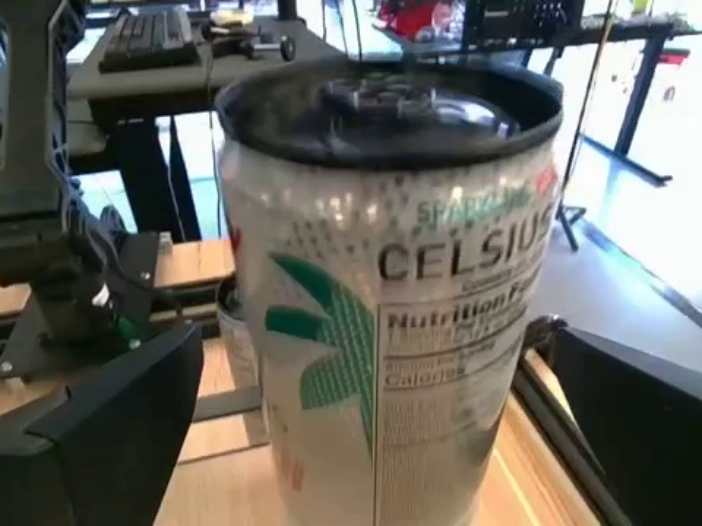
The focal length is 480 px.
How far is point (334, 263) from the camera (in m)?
0.065
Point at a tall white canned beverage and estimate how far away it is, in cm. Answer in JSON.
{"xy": [380, 294], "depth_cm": 6.7}
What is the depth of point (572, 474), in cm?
33.5
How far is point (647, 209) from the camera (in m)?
2.342
